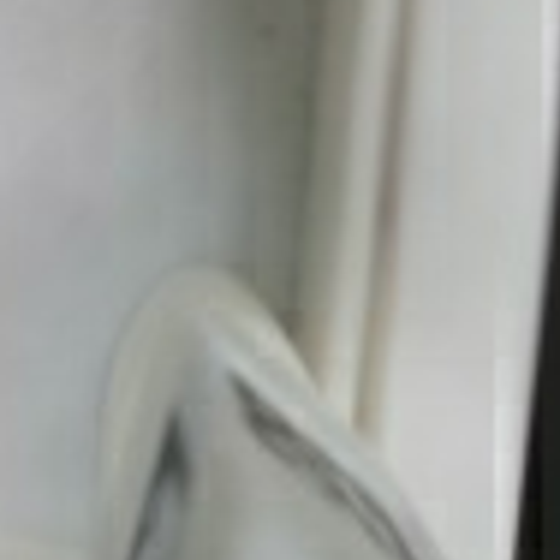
### Tell me the distance from the viewpoint to the spot at (330, 80).
a: 8 cm
b: 14 cm
b

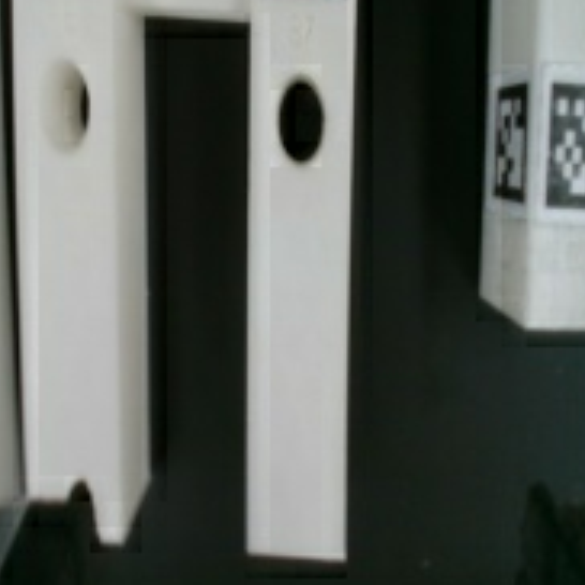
### Tell me the distance from the viewpoint to the spot at (448, 458).
a: 19 cm
b: 61 cm
c: 111 cm
d: 34 cm
a

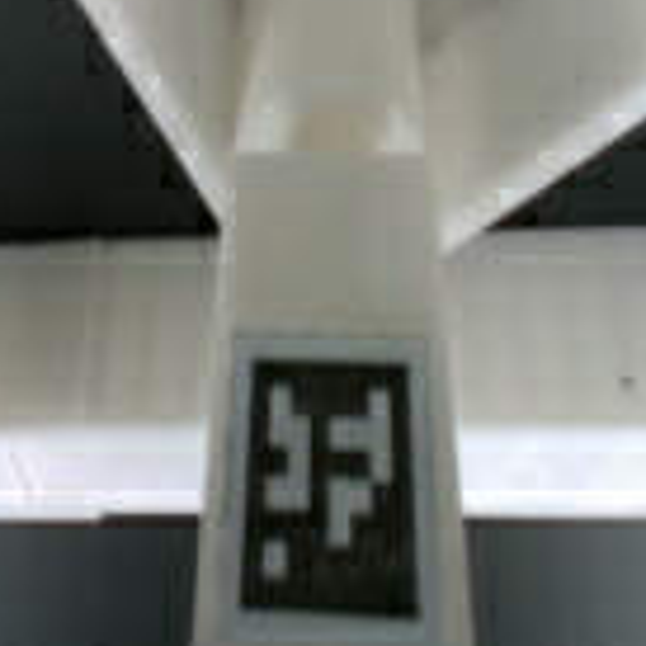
### Tell me the distance from the viewpoint to the spot at (539, 554).
a: 45 cm
b: 24 cm
c: 87 cm
b

